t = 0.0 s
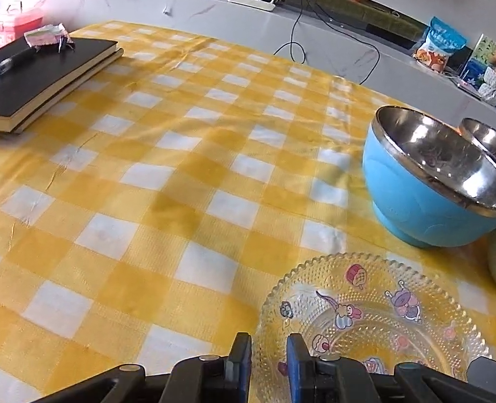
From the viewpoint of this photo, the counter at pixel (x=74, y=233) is 189 mm away.
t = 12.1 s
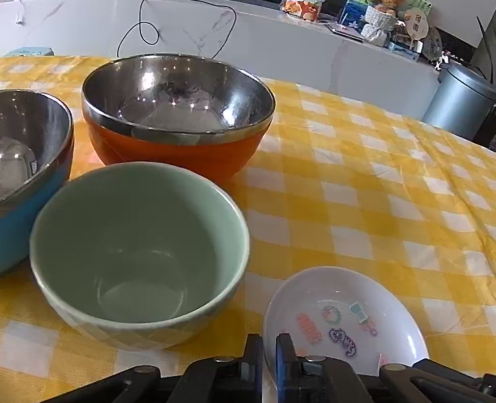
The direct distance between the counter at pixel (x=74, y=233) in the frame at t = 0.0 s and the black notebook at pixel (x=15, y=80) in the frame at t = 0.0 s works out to 192 mm.
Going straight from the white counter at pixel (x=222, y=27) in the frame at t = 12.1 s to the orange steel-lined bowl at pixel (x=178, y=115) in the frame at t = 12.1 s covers 1197 mm.
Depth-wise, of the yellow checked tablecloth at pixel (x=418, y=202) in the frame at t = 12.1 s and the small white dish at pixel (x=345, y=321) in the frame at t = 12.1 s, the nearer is the small white dish.
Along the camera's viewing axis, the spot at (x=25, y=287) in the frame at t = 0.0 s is 155 mm out.
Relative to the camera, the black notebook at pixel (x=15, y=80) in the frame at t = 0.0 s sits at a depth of 271 mm.
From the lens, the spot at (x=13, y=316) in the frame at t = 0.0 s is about 142 mm away.
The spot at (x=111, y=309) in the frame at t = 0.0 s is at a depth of 159 mm.
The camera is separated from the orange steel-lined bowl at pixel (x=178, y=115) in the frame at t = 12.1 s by 251 mm.
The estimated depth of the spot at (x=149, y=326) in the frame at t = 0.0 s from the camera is 158 mm.
